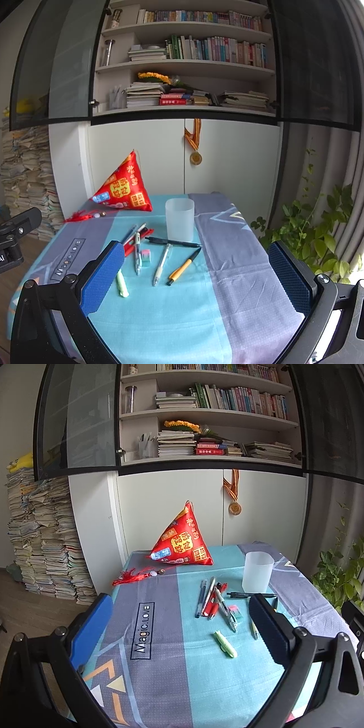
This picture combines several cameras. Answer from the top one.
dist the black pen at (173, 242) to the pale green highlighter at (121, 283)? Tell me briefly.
That's roughly 165 mm.
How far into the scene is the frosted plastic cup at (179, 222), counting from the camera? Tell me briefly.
Somewhere near 389 mm.
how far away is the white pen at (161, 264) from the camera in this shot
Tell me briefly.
About 332 mm.
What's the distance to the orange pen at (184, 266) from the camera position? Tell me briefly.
The camera is 324 mm from the orange pen at (184, 266).
